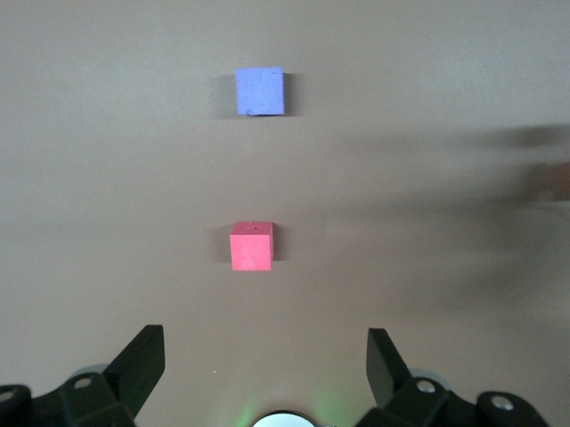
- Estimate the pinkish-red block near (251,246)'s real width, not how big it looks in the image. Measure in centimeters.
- 6.6 cm
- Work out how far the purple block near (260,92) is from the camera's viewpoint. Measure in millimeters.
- 456 mm
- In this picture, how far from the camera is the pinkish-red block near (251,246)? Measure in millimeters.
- 521 mm
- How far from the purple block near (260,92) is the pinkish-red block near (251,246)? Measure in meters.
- 0.221 m
